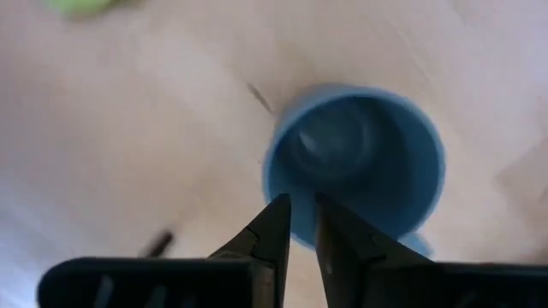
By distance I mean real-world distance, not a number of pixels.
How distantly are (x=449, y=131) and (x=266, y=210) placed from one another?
0.192 metres

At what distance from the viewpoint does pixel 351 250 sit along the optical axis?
6.3cm

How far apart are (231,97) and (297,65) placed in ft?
0.183

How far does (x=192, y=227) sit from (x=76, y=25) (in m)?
0.183

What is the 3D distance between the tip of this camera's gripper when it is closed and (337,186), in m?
0.115

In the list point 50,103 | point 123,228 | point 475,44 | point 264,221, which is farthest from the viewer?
point 123,228

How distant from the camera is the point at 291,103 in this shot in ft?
0.700

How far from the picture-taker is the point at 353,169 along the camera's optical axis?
8.57 inches

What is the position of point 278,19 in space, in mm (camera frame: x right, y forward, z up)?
(2, 197, 98)

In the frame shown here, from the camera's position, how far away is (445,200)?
23.1 centimetres

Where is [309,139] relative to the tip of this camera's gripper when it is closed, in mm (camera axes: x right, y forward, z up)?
(16, 108, 32)

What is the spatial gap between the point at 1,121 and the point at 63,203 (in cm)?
8.3

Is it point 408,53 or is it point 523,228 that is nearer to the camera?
point 408,53

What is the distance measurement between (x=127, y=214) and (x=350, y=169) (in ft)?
0.658

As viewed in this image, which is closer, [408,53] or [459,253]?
[408,53]

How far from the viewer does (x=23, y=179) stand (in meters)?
0.245

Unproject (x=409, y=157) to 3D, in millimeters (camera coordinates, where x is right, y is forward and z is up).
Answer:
(84, 175, -1)

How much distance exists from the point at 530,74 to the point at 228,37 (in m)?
0.221

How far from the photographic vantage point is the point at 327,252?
8.2 cm

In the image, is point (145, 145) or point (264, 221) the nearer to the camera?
point (264, 221)

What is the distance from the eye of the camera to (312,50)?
0.202 metres

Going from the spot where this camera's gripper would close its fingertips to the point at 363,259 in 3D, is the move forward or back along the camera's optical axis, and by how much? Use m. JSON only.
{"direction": "back", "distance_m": 0.052}

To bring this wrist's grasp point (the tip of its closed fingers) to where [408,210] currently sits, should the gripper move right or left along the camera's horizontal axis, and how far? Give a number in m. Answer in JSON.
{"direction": "right", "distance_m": 0.066}

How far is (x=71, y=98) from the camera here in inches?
8.71

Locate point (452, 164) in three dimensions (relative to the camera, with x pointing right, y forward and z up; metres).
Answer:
(0.142, 0.221, -0.006)

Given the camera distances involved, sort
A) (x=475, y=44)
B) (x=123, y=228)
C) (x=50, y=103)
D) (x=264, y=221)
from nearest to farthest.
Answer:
(x=264, y=221), (x=475, y=44), (x=50, y=103), (x=123, y=228)

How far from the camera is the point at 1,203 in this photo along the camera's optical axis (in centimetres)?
25.3
